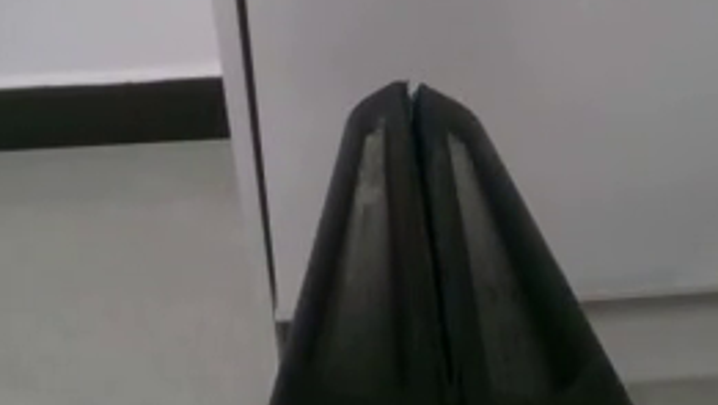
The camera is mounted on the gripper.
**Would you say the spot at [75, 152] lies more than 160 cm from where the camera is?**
Nope

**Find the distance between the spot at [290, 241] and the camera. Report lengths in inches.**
The z-distance from the camera to the spot at [290, 241] is 19.1 in.

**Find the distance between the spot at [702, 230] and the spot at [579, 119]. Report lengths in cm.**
Measured in 3D, the distance from the spot at [702, 230] to the spot at [579, 119] is 14.4 cm.

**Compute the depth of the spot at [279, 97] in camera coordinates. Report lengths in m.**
The depth of the spot at [279, 97] is 0.400 m.

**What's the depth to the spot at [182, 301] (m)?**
The spot at [182, 301] lies at roughly 0.726 m from the camera.

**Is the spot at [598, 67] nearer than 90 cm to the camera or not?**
Yep

